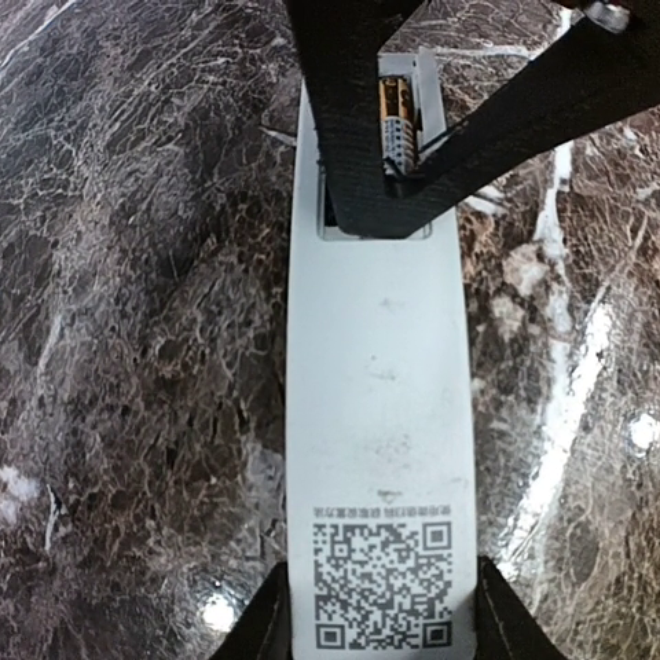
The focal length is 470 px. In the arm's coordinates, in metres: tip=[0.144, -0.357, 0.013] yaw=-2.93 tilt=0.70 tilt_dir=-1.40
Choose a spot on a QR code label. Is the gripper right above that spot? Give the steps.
QR code label: pixel (382, 576)
Where the gripper would land: (384, 581)
Gap right in the picture ≈ -0.001 m
Gap up in the picture ≈ 0.005 m
Picture right, in the arm's axes = (cos(yaw), sin(yaw)) = (cos(-2.93), sin(-2.93)) = (-0.978, -0.210)
Picture up, in the arm's axes = (-sin(yaw), cos(yaw)) = (0.210, -0.978)
Move = gap right × picture right + gap up × picture up = -0.001 × (-0.978, -0.210) + 0.005 × (0.210, -0.978) = (0.002, -0.005) m
Target = tip + move = (0.144, -0.357) + (0.002, -0.005) = (0.146, -0.362) m
Length of the move = √(0.002² + (-0.005)²) = 0.005 m
Lined up (within 0.02 m)? 0.005 < 0.02, so yes
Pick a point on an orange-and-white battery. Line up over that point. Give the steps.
Orange-and-white battery: pixel (395, 90)
Where the gripper would land: (384, 581)
Gap right in the picture ≈ 0.004 m
Gap up in the picture ≈ 0.115 m
Picture right, in the arm's axes = (cos(yaw), sin(yaw)) = (cos(-2.93), sin(-2.93)) = (-0.978, -0.210)
Picture up, in the arm's axes = (-sin(yaw), cos(yaw)) = (0.210, -0.978)
Move = gap right × picture right + gap up × picture up = 0.004 × (-0.978, -0.210) + 0.115 × (0.210, -0.978) = (0.020, -0.113) m
Target = tip + move = (0.144, -0.357) + (0.020, -0.113) = (0.164, -0.470) m
Length of the move = √(0.020² + (-0.113)²) = 0.115 m
Already lined up (within 0.02 m)? 0.115 ≥ 0.02, so no
